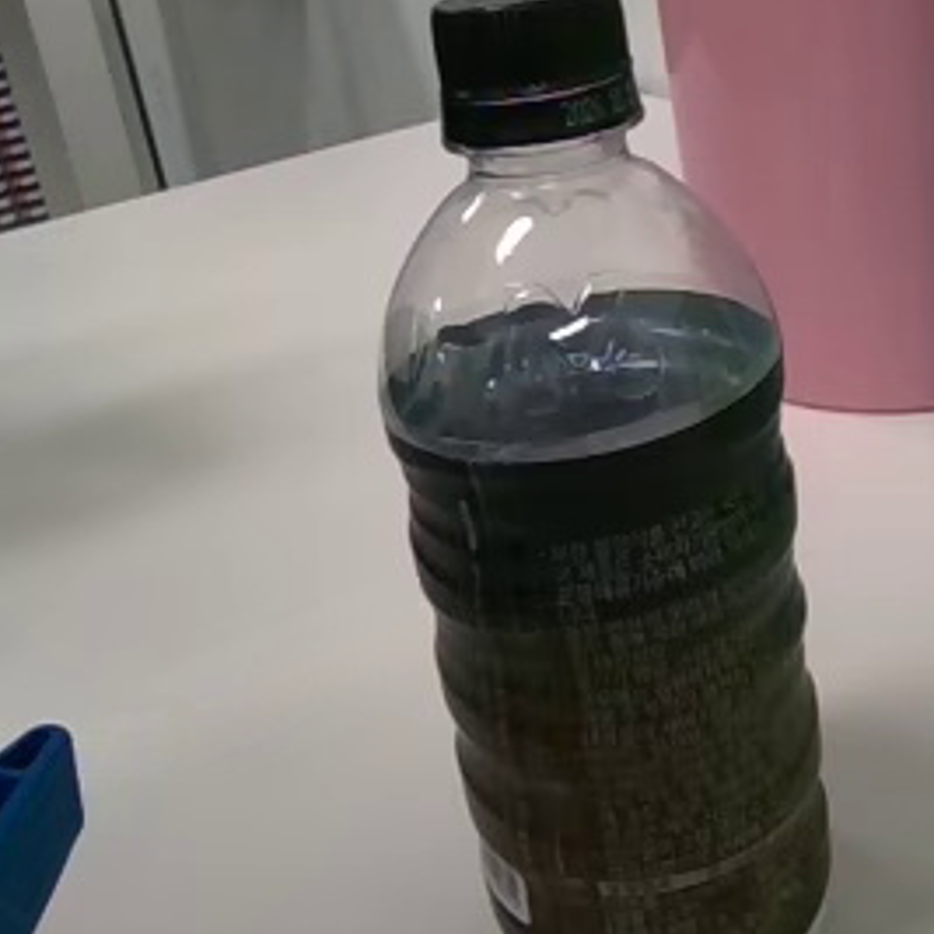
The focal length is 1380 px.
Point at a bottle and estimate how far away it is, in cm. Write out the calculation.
Position in the image: (599, 526)
Edge pixels: (412, 517), (791, 478)
Size in the image = √((791 − 412)² + (517 − 478)²) = 381 px
True size ≈ 6.3 cm
Depth = focal length × true size ÷ size in the image = 1380 × 6.3 ÷ 381 = 22.8 cm
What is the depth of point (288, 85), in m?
1.964
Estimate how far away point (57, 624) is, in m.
0.415
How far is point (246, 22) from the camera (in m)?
2.103
